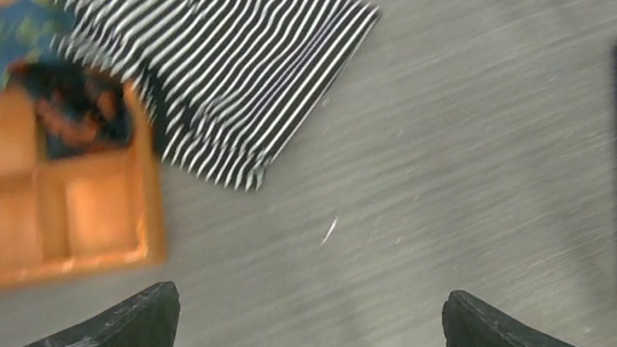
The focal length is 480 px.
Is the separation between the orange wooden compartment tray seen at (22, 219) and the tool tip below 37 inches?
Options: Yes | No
Yes
